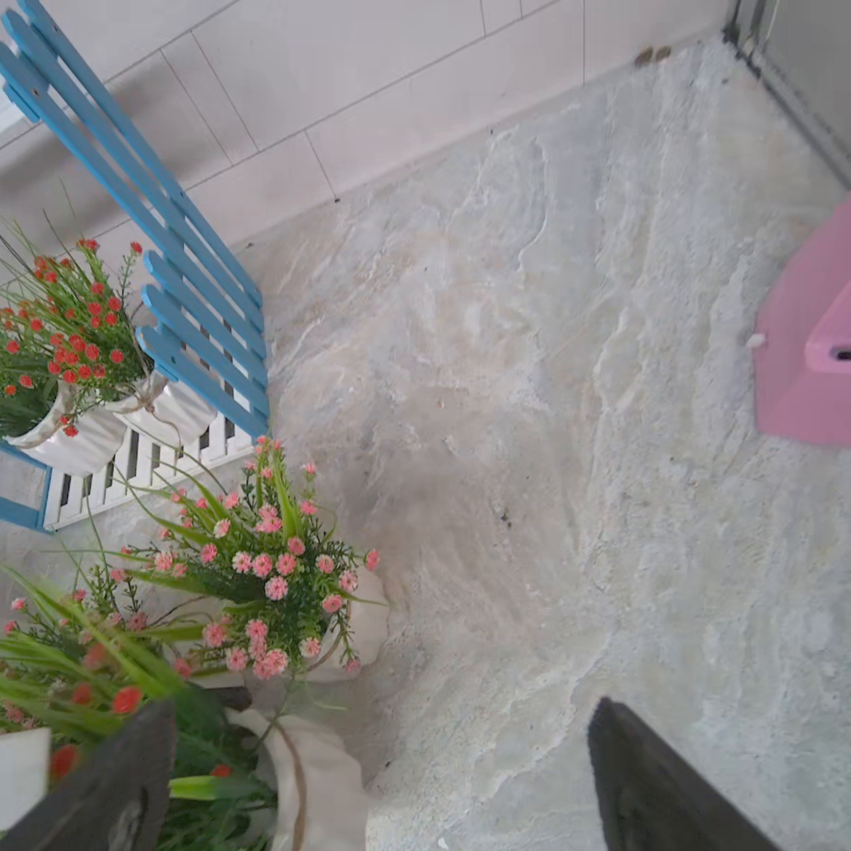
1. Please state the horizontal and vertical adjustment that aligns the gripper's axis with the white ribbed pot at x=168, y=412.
You'd move 20.4 cm left and 8.3 cm down.
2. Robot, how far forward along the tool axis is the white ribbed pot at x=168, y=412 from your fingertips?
Close to 35.0 cm.
